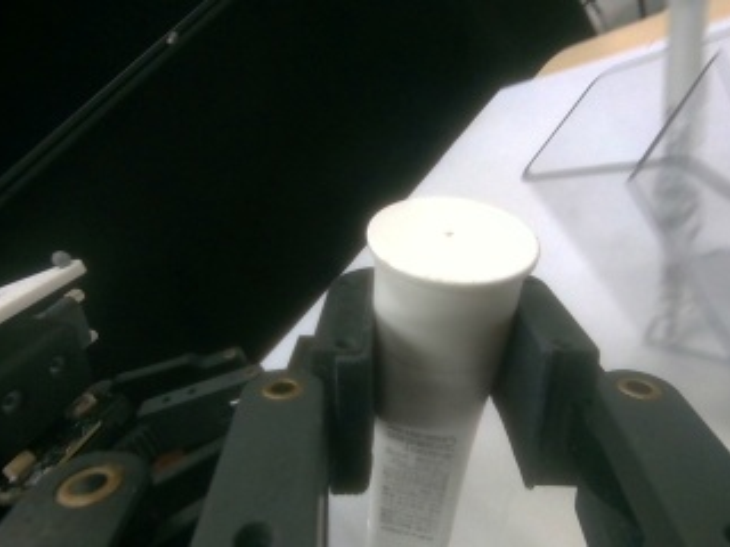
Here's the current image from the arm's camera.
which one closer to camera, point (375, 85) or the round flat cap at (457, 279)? the round flat cap at (457, 279)
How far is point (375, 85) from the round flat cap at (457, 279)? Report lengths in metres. 1.357 m
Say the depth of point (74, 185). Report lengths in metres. 1.077 m
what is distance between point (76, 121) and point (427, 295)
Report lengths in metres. 1.215 m
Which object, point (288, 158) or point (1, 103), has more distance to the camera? point (288, 158)
